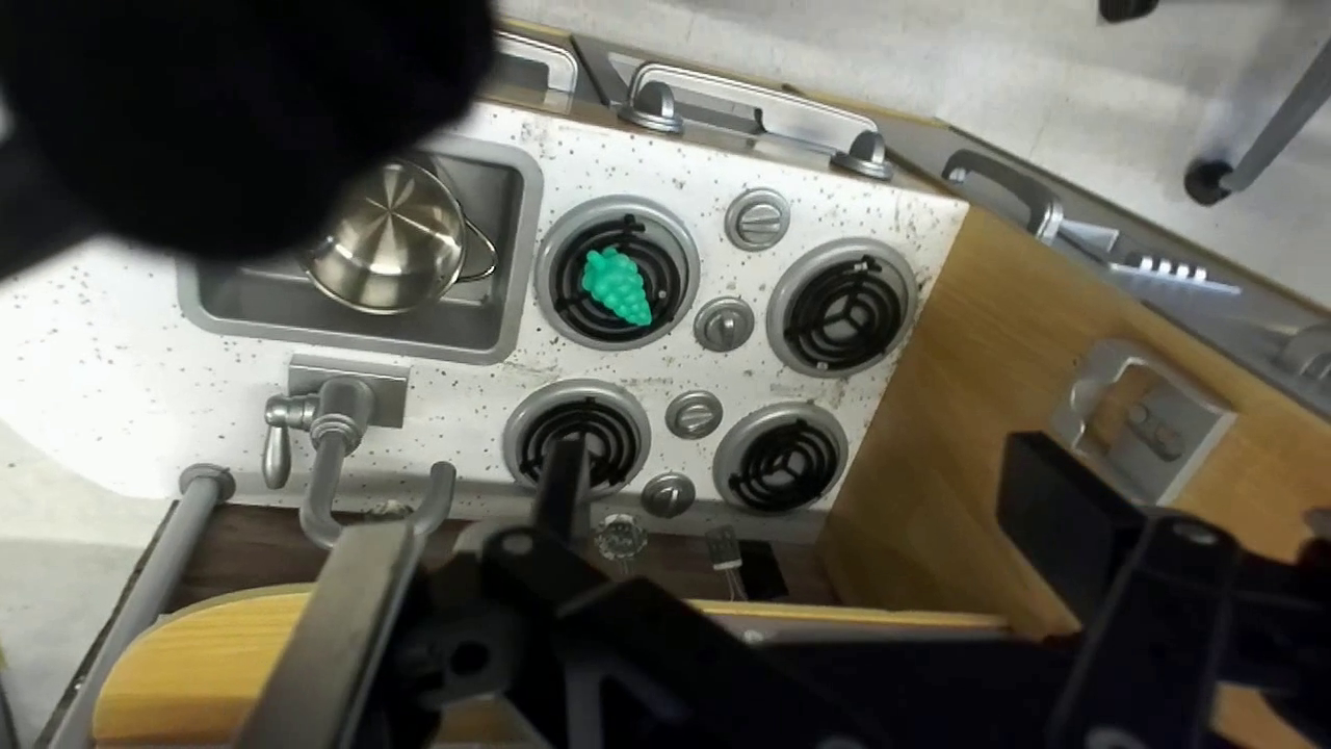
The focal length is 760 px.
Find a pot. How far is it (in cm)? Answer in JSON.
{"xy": [388, 243], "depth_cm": 61.4}
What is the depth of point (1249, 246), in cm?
140.3
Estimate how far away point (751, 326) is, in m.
0.650
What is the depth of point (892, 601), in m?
0.659
